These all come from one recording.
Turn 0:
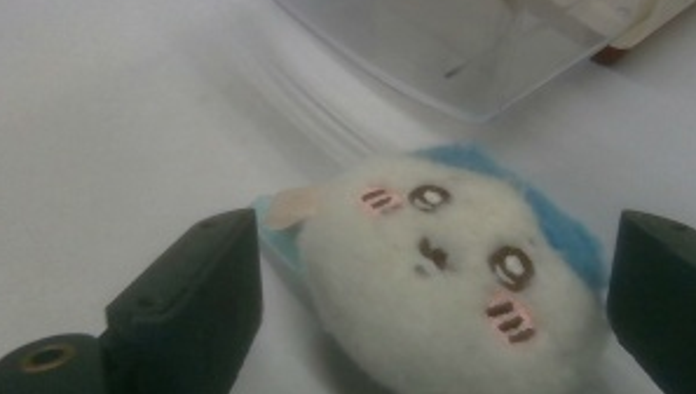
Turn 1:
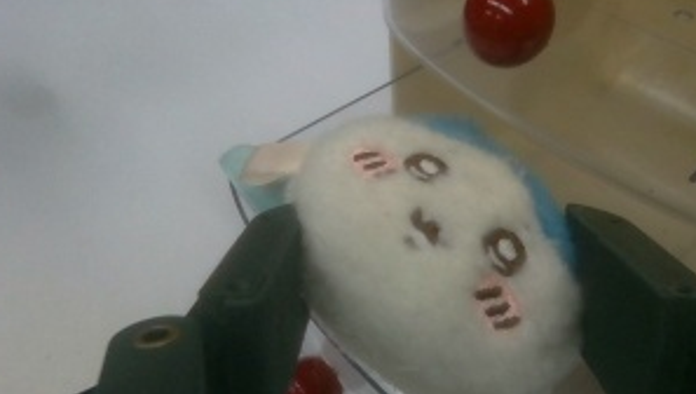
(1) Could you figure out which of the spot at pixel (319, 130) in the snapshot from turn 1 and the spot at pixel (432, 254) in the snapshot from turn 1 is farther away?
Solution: The spot at pixel (319, 130) in the snapshot from turn 1
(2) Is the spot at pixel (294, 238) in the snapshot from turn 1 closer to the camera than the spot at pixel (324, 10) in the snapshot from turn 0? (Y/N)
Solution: Y
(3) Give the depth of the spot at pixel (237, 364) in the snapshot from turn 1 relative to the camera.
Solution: 69 mm
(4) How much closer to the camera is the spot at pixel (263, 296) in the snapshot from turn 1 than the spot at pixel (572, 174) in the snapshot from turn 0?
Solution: 73 mm
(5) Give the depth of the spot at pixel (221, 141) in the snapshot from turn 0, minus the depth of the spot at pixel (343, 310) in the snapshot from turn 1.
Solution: 78 mm
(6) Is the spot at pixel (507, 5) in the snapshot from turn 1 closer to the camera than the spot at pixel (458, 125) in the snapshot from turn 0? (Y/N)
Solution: Y
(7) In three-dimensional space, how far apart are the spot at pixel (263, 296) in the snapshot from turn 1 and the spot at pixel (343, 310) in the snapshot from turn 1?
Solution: 18 mm
